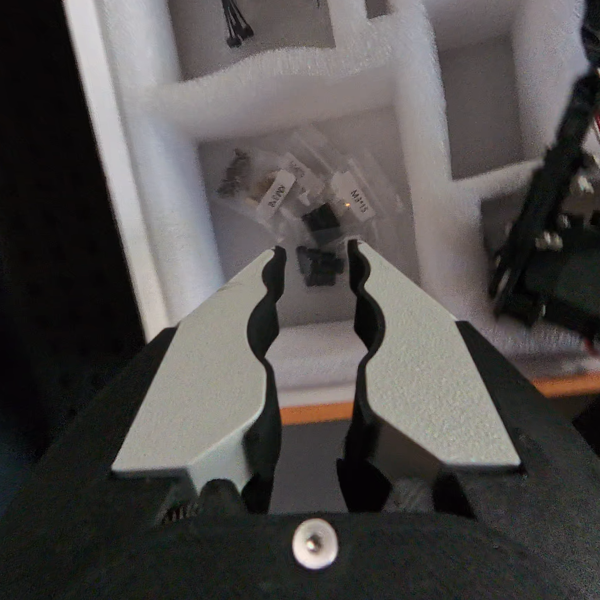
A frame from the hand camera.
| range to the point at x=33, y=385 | 29.1 centimeters |
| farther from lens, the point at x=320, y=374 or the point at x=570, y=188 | the point at x=320, y=374 |
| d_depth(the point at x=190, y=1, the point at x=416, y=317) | 11.5 centimeters |
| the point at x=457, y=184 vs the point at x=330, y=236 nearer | the point at x=457, y=184 |
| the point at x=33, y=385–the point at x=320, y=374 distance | 23.5 centimeters |
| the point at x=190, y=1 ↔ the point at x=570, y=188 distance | 22.4 centimeters |
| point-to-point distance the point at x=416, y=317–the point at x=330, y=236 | 13.4 centimeters |
